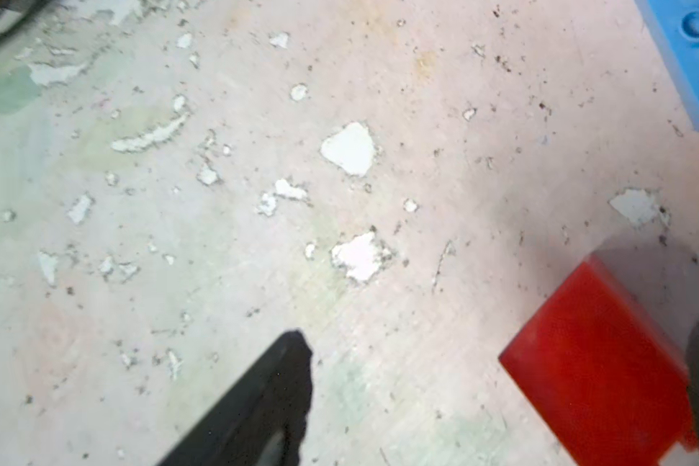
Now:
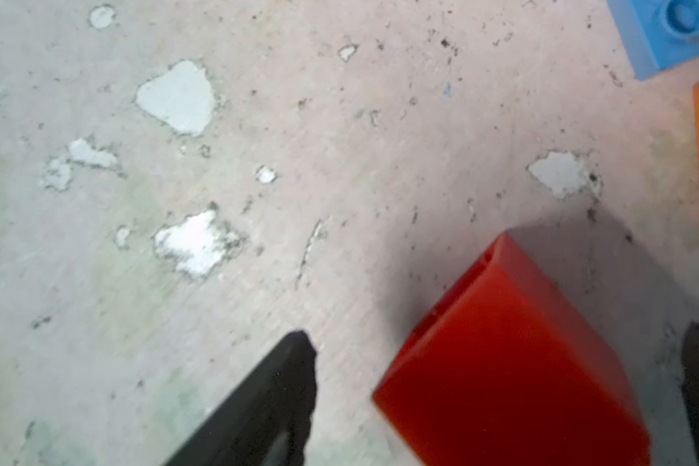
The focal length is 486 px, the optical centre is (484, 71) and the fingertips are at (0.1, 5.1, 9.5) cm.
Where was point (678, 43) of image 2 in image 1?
out of view
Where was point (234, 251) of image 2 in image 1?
[387, 263]
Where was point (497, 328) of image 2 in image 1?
[584, 329]
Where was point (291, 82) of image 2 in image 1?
[429, 137]
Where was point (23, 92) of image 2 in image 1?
[246, 146]
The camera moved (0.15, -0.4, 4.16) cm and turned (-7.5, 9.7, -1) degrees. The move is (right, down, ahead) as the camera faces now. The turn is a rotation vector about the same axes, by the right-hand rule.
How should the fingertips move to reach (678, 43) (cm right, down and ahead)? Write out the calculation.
In image 1: out of view, so can't triangulate
Estimated depth ≈ 10.1 cm
Right of the camera = (x - centre x) * depth / focal length = (678 - 484) * 10.1 / 486 = 4.0 cm
Down from the camera = (y - centre y) * depth / focal length = (43 - 71) * 10.1 / 486 = -0.6 cm
From the fingertips = (right, down, depth) - fingertips = (4.0, -0.6, 10.1) - (0.1, 5.1, 9.5) = (3.9, -5.7, 0.6) cm
Would the fingertips close on that exact spot? no
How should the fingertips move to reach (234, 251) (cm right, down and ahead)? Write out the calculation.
In image 1: (387, 263)
Lens distortion: small
Without the rotation = (387, 263) rotated by (7.5, -9.7, 1) degrees = (301, 198)
Shift in x = 301 - 234 = 67 px
Pixels from centre = 301 - 484 = -183 px
Depth = (focal length * move right - pixels from centre * move ahead) / shift = (486 * 0.15 - (-183) * 4.16) / 67 = (72.9 - (-761.28)) / 67 = 834.18 / 67 = 12.5 cm
Right of the camera ≈ -6.5 cm
Down from the camera ≈ 4.3 cm
From the fingertips = (right, down, depth) - fingertips = (-6.5, 4.3, 12.5) - (0.1, 5.1, 9.5) = (-6.6, -0.8, 3.0) cm
Would the fingertips close on that exact spot? no
